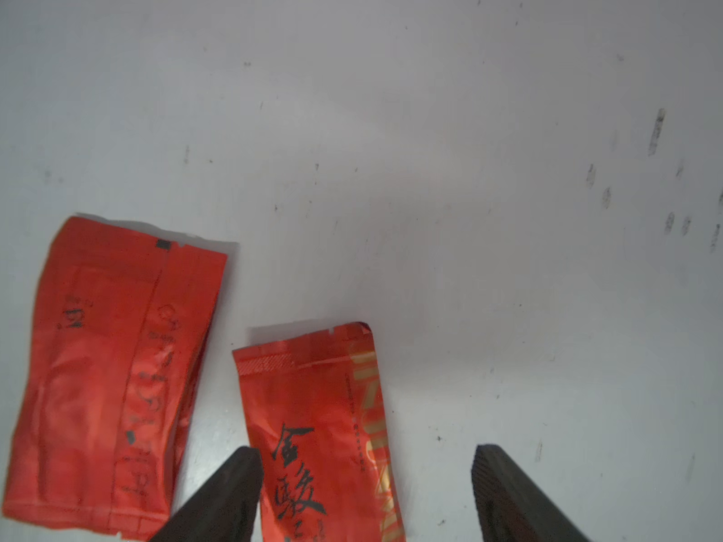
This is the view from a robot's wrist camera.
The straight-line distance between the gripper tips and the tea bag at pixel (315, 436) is 31mm.
